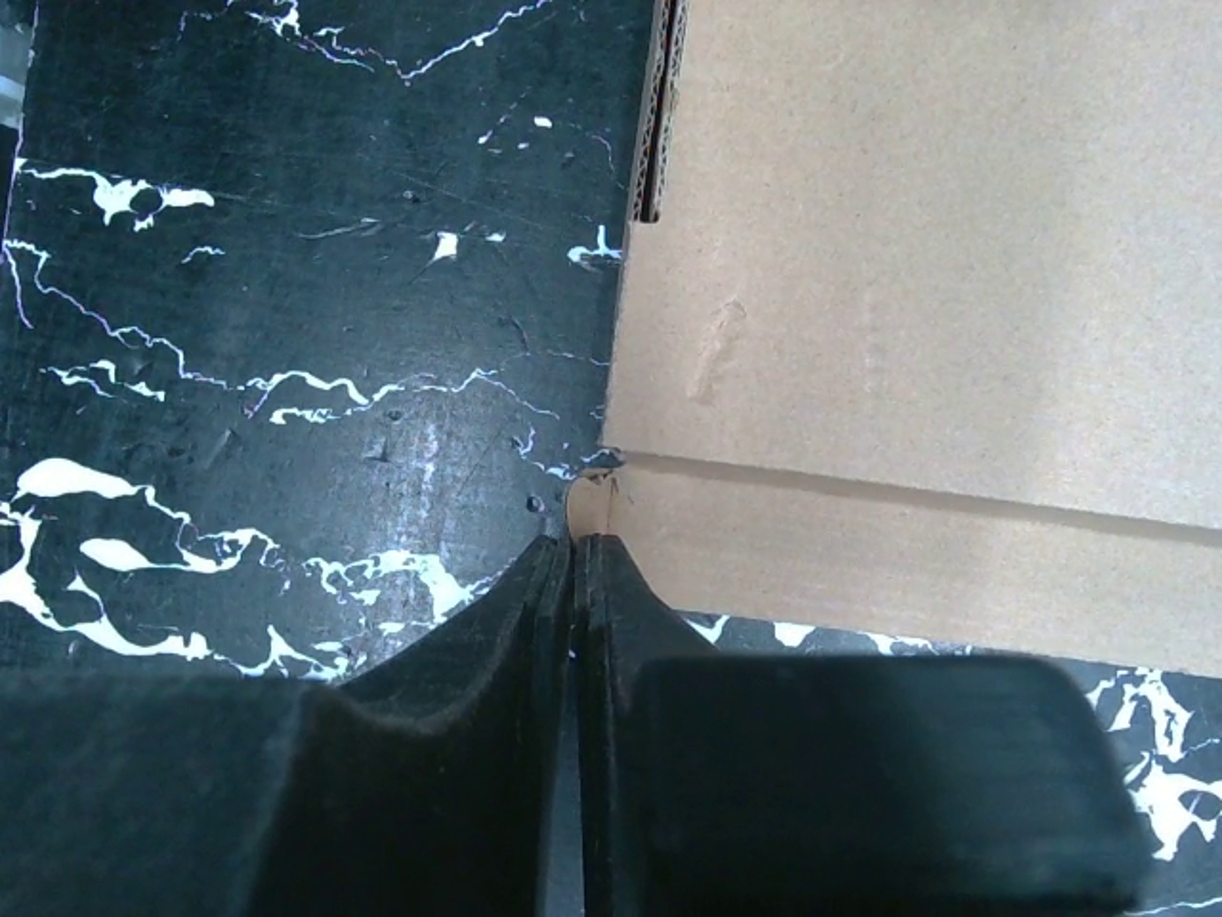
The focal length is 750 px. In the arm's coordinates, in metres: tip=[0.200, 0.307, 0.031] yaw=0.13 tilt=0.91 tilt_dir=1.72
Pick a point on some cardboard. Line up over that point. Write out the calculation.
Cardboard: at (913, 405)
Spot straight below the gripper: (572, 548)
Gap right in the picture ~ 0.066 m
Gap up in the picture ~ 0.029 m
Picture right, in the arm's axes = (cos(yaw), sin(yaw)) = (cos(0.13), sin(0.13)) = (0.992, 0.130)
Picture up, in the arm's axes = (-sin(yaw), cos(yaw)) = (-0.130, 0.992)
Move = gap right * picture right + gap up * picture up = 0.066 * (0.992, 0.130) + 0.029 * (-0.130, 0.992) = (0.062, 0.037) m
Target = tip + move = (0.200, 0.307) + (0.062, 0.037) = (0.262, 0.344) m
Distance to move = sqrt(0.062**2 + 0.037**2) = 0.072 m
Already lined up (within 0.02 m)? 0.072 >= 0.02, so no
